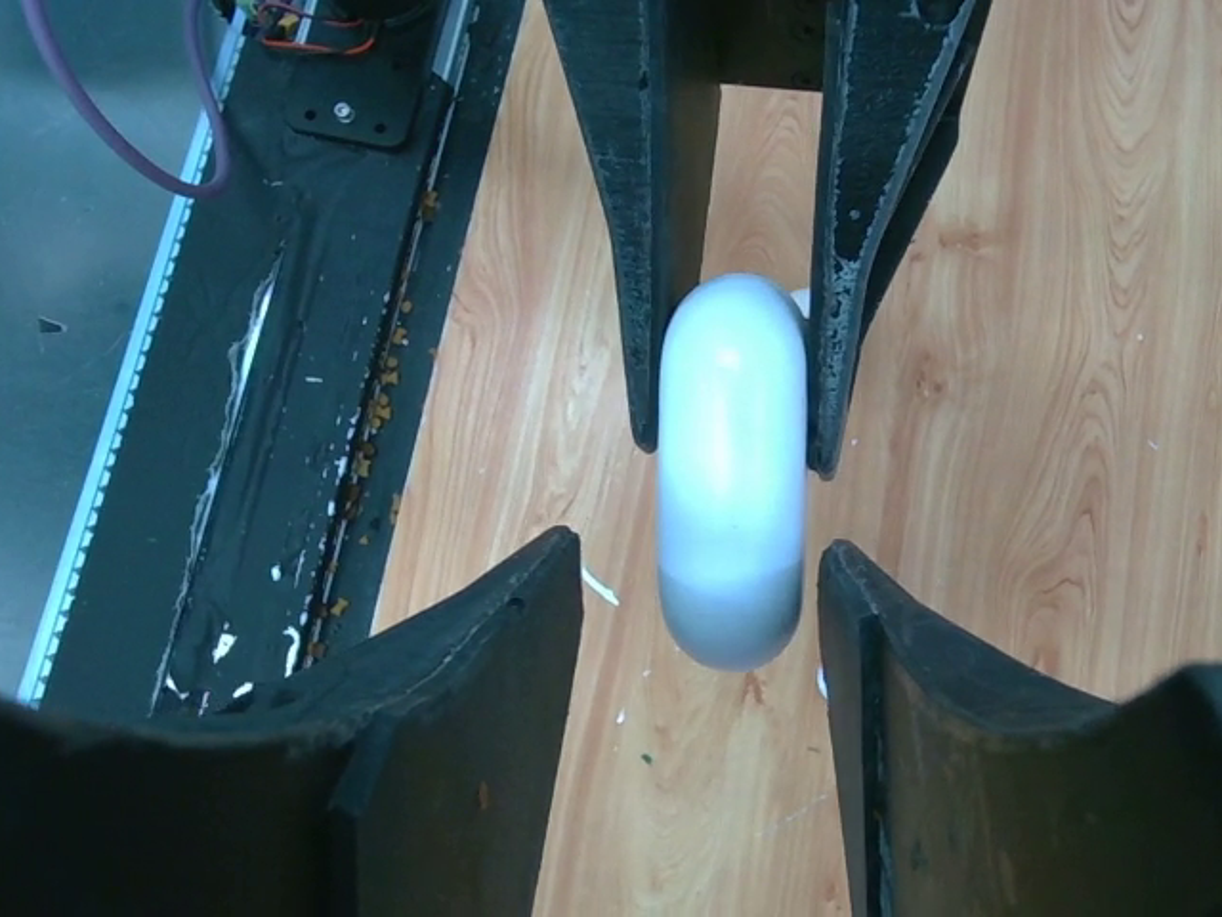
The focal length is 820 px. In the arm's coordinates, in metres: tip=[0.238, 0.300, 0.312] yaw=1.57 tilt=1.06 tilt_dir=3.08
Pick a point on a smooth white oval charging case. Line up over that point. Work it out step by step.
Smooth white oval charging case: at (730, 457)
Where the gripper would land: (697, 552)
Offset right in the image ≈ 0.003 m
Offset up in the image ≈ 0.013 m
Image right, in the arm's axes = (cos(yaw), sin(yaw)) = (cos(1.57), sin(1.57)) = (0.001, 1.000)
Image up, in the arm's axes = (-sin(yaw), cos(yaw)) = (-1.000, 0.001)
Move = offset right × image right + offset up × image up = 0.003 × (0.001, 1.000) + 0.013 × (-1.000, 0.001) = (-0.013, 0.003) m
Goal = tip + move = (0.238, 0.300) + (-0.013, 0.003) = (0.225, 0.303) m
Distance to move = √((-0.013)² + 0.003²) = 0.013 m
Lined up before moving (within 0.02 m)? 0.013 < 0.02, so yes
